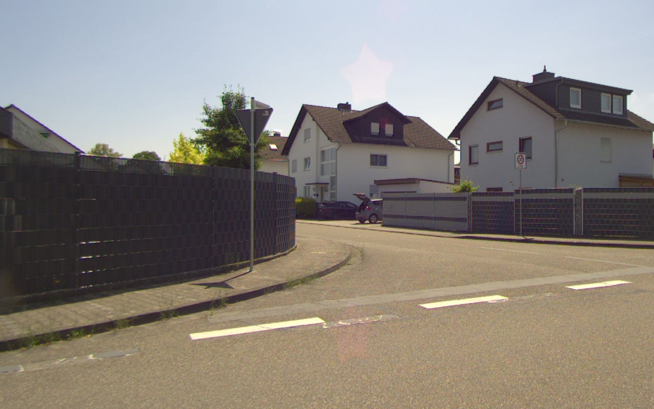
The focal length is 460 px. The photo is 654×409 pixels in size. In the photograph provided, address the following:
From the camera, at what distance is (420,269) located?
856 centimetres

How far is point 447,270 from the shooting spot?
331 inches

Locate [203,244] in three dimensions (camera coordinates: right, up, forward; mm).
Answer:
(-2197, -696, 8682)

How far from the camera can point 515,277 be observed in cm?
769

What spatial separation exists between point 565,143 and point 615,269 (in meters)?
17.9

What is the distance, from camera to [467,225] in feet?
70.1

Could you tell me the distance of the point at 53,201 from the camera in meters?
6.72

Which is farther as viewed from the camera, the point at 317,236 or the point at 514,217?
the point at 514,217

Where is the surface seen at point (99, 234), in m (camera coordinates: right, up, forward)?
(-3.31, -0.42, 7.25)

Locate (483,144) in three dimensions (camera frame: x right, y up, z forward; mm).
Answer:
(9971, 3671, 28593)

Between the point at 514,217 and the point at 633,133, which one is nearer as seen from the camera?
the point at 514,217

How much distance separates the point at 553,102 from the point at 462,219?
28.9ft

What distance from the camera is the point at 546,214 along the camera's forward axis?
60.4 ft

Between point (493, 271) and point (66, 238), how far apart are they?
6.76m

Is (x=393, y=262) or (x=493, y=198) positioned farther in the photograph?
(x=493, y=198)

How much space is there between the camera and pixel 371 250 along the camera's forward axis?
38.0ft

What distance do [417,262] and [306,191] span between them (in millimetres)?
30550

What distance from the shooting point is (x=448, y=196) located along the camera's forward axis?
23010 millimetres

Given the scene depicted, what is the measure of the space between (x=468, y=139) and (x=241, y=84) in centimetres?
1628

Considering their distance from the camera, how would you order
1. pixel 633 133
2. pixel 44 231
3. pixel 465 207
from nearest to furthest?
pixel 44 231 → pixel 465 207 → pixel 633 133

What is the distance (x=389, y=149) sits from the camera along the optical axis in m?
42.7

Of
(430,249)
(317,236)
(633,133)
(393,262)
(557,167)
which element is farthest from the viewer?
(633,133)

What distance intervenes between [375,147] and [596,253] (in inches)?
1267
